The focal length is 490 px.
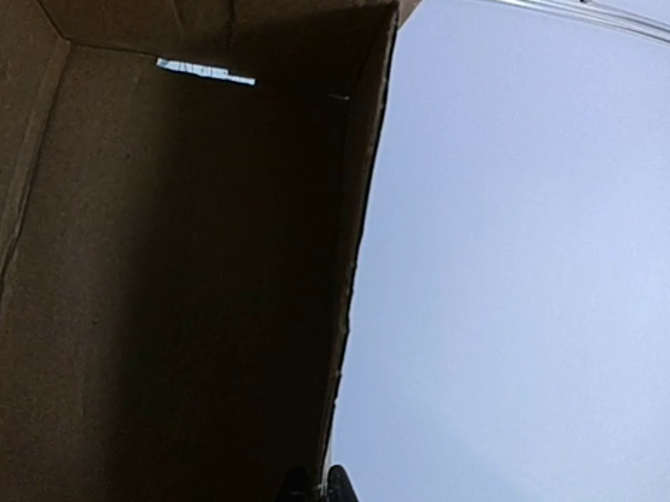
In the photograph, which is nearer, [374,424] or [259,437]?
[259,437]

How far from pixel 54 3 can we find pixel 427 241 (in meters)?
0.644

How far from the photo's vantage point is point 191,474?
0.116m

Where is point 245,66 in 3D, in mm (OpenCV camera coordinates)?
(-24, -51, 125)

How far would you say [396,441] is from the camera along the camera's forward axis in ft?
2.229

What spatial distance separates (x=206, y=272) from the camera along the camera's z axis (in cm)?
12.3

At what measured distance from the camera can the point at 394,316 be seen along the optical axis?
2.283ft

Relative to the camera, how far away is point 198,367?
120 mm

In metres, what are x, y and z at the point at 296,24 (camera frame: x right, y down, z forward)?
(-0.009, -0.053, 0.106)

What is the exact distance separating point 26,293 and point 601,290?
79.0 cm

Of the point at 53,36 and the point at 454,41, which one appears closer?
the point at 53,36

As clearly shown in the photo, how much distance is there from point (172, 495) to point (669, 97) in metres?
0.996

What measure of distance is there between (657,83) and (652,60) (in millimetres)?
48

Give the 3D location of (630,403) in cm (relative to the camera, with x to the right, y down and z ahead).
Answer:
(50.3, 25.9, 69.3)

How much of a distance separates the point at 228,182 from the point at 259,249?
20 millimetres

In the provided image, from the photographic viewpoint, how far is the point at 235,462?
11.7 cm

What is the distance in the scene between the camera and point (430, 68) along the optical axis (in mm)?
731

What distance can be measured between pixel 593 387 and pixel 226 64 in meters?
0.777

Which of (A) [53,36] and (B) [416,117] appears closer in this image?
(A) [53,36]

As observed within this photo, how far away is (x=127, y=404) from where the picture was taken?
11.6cm

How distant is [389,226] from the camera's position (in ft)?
2.319
